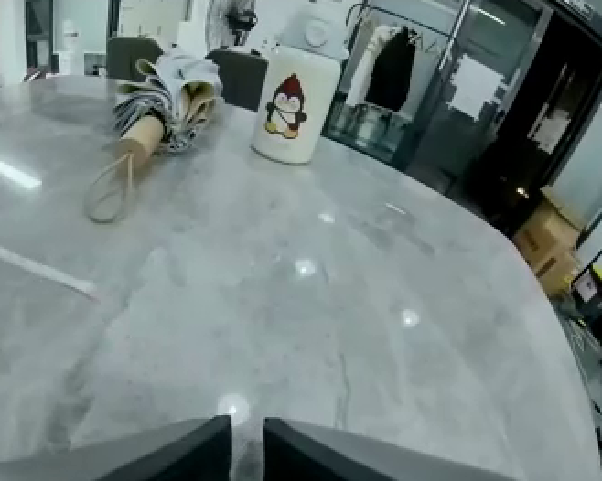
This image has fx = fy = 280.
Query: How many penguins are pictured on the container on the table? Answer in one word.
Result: One
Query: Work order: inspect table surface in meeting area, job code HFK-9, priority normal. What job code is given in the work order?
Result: The job code is HFK-9.
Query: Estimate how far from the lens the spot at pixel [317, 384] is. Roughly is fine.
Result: The distance from the camera to the spot at pixel [317, 384] comes out to 13 centimetres.
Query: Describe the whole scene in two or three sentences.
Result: A grey, marble-patterned table with a curved edge fills most of the view, with a folded umbrella and a white bottle with a cartoon penguin standing near the far side. Behind it are chairs, a fan and a rack with light and dark clothes hanging on it. Cardboard boxes sit off to the right, near a dark doorway, and the tips of a black gripper show at the bottom.
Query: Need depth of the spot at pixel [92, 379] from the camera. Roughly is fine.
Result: In this image, the depth of the spot at pixel [92, 379] is roughly 9 centimetres.
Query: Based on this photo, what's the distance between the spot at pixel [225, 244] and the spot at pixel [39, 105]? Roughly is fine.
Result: distance from the spot at pixel [225, 244] to the spot at pixel [39, 105] is roughly 49 centimetres
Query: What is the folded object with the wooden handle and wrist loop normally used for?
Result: Keeping off rain or sun
